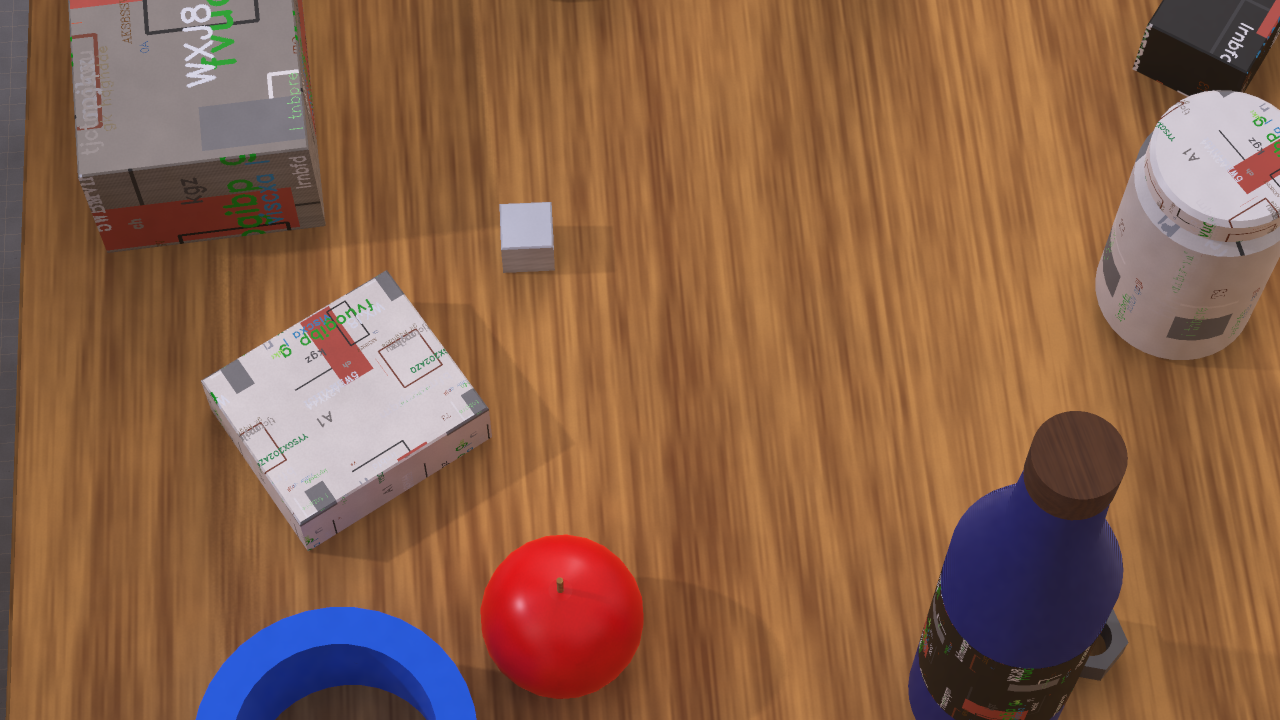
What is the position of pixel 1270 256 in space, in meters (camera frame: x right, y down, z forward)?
(0.244, -0.040, 0.983)

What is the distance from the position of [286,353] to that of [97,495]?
9.6cm

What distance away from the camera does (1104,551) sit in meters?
0.841

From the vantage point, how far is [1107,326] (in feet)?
3.493

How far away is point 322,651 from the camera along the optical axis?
0.957m

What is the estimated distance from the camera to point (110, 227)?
3.471 ft

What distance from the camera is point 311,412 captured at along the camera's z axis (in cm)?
101.3

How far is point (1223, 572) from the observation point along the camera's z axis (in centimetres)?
101.7

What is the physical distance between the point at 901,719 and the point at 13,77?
1063 millimetres

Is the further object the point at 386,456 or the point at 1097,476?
the point at 386,456

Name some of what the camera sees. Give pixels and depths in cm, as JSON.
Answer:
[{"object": "jar", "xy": [1195, 227], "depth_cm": 96.1}, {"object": "box", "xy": [347, 409], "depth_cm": 101.4}]

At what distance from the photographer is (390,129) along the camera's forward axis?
3.624 ft

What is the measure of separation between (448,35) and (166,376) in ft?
0.661

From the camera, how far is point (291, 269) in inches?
42.30

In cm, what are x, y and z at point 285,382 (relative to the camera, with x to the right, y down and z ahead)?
(-14.2, 0.9, 101.9)

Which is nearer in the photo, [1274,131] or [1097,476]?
[1097,476]

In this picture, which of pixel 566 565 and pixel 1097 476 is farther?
pixel 566 565

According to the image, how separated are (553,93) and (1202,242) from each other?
300 millimetres
